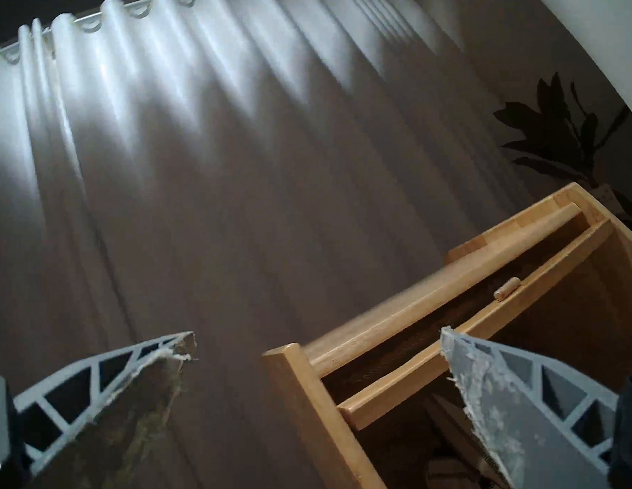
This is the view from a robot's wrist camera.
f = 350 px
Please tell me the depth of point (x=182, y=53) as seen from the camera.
Approx. 1.32 metres.

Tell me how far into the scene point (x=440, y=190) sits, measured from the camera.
Approx. 1.33 metres.

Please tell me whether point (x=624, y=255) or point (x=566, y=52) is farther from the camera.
Point (x=566, y=52).

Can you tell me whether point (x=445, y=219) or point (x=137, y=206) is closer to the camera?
Point (x=137, y=206).

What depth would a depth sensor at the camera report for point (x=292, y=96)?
Approx. 1.40 metres.

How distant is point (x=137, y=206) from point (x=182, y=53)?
Approx. 0.69 metres.

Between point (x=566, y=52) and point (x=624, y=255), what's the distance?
Approx. 1.53 metres.

